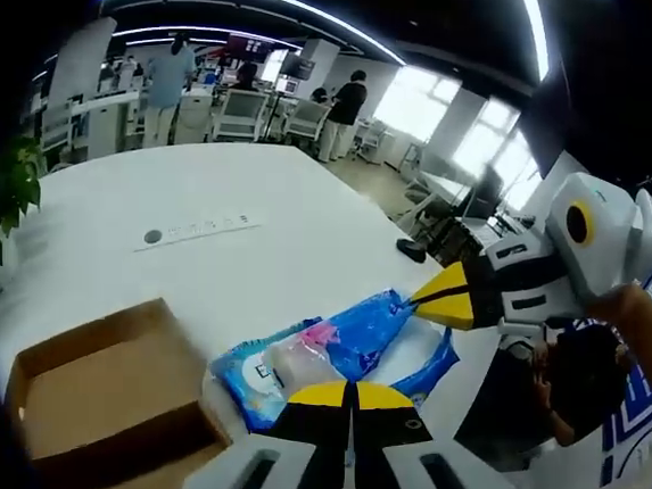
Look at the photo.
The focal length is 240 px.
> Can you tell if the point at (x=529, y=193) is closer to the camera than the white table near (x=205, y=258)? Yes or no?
No.
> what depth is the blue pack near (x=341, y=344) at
13 cm.
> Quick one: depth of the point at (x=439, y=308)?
15 cm.
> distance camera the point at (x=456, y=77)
324 cm.
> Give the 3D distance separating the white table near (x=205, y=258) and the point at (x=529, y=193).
405 cm.
